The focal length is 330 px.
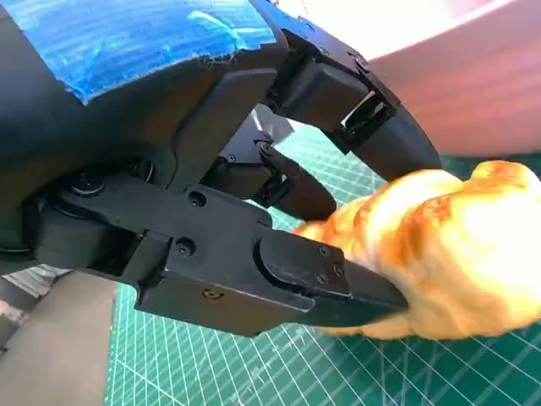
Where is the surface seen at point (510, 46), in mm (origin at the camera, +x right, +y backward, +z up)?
(82, -111, 54)

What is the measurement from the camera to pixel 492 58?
0.117 meters

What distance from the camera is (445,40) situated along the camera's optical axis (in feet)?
0.379

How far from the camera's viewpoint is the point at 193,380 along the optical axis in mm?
186

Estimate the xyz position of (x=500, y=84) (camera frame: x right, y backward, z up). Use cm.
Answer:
(8.8, -12.5, 4.6)

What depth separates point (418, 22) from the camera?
0.239 meters

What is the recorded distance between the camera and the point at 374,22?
234mm

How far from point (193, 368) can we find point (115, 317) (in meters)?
0.151

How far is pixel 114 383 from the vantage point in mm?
230

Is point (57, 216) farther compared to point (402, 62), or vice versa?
point (402, 62)

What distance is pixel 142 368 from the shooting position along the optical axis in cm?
22.4

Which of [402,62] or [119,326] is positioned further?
[119,326]

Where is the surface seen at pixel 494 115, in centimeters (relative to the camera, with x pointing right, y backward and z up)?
(9.7, -14.0, 3.8)

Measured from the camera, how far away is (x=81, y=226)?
58 millimetres

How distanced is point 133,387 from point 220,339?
7.2cm

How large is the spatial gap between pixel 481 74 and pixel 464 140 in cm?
4.5

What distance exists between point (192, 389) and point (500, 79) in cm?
20.6

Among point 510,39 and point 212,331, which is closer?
point 510,39

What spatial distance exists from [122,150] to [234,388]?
146 mm

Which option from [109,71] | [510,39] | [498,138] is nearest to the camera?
[109,71]

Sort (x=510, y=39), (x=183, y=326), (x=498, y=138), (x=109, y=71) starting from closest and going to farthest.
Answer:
(x=109, y=71), (x=510, y=39), (x=498, y=138), (x=183, y=326)

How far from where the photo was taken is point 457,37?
11.4 centimetres

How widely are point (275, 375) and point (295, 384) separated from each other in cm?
1.4
